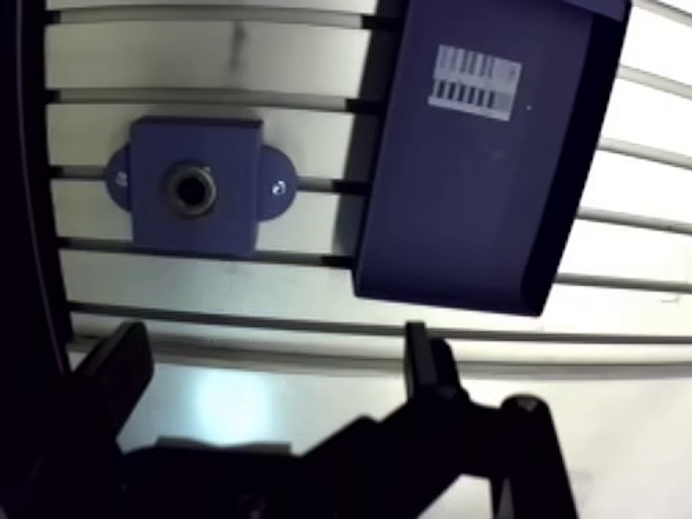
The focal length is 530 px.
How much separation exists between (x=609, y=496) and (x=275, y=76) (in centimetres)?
48.9

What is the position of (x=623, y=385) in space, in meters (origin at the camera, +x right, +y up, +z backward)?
(0.229, -0.104, -0.387)

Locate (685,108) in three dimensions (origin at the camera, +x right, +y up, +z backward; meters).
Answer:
(0.231, 0.106, -0.297)

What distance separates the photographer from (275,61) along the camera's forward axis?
28.2 cm

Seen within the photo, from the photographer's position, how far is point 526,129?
29.7 centimetres

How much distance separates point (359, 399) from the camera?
377 mm

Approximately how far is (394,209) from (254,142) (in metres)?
0.094

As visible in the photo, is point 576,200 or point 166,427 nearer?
point 576,200

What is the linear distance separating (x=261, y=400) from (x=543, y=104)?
10.89 inches

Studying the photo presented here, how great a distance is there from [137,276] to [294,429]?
0.533 ft

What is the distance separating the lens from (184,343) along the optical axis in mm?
364

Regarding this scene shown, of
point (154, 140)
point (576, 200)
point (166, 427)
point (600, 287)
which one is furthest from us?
point (166, 427)

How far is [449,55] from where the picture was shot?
27.9 cm

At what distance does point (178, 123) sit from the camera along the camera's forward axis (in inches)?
10.81

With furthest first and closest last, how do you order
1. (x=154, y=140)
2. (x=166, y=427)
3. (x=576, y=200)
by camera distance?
1. (x=166, y=427)
2. (x=576, y=200)
3. (x=154, y=140)

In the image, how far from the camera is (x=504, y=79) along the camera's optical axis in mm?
285

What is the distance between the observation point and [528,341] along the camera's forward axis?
14.77 inches

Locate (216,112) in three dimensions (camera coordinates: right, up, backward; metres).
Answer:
(-0.076, 0.086, -0.294)

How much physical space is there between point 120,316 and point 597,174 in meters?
0.341

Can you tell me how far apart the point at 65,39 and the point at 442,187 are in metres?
0.249

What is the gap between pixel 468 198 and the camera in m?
0.317

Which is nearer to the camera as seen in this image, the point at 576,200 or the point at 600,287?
the point at 576,200

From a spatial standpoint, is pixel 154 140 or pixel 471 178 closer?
pixel 154 140
